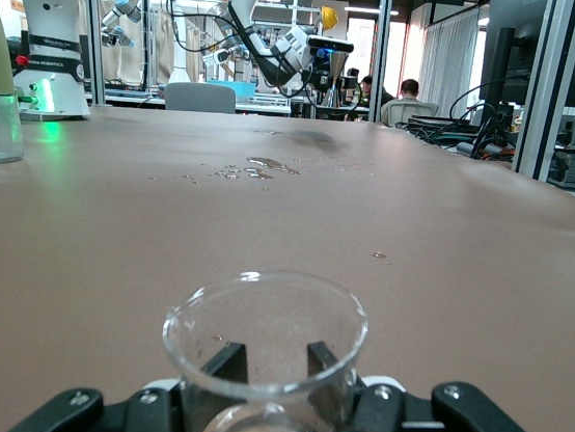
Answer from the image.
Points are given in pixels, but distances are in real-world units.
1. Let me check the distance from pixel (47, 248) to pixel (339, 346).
21.8 cm
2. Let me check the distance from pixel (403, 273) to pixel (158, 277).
16.4 cm
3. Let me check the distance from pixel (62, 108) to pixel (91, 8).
80.3 cm
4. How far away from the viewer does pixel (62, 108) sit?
102.1 cm
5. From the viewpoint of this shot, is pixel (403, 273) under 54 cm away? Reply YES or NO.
YES
